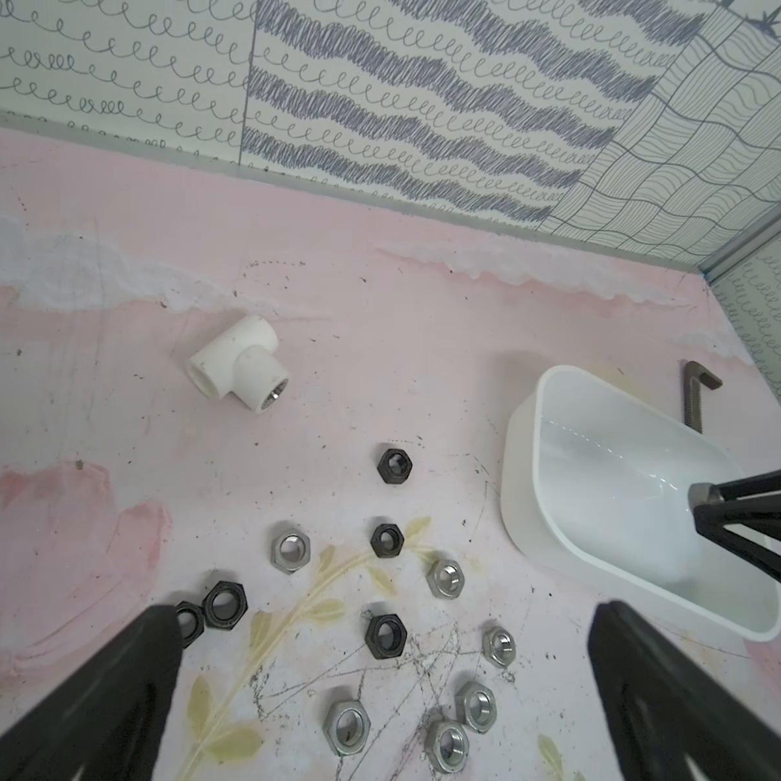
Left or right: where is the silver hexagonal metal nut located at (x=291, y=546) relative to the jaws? left
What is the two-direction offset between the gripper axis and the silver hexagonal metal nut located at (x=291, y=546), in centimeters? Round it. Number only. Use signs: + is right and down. [-6, 13]
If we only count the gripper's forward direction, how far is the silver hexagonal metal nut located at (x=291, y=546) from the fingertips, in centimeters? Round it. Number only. 15
